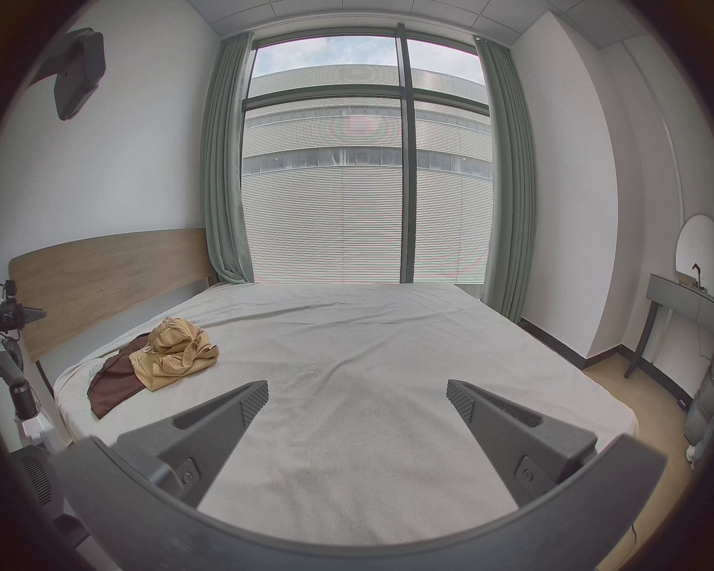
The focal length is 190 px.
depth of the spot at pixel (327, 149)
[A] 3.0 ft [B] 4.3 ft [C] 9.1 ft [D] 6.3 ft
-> [B]
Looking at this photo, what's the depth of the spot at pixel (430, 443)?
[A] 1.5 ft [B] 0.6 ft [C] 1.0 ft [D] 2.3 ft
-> [C]
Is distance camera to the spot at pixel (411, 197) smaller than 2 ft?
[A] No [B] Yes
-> [A]
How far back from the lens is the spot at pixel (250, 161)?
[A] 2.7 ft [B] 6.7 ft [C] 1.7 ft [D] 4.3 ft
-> [D]
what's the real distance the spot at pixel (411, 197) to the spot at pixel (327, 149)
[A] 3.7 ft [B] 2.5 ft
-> [B]
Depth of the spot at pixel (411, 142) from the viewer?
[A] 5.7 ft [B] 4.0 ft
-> [B]
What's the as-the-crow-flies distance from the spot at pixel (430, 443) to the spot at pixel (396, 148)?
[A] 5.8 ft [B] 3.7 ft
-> [A]
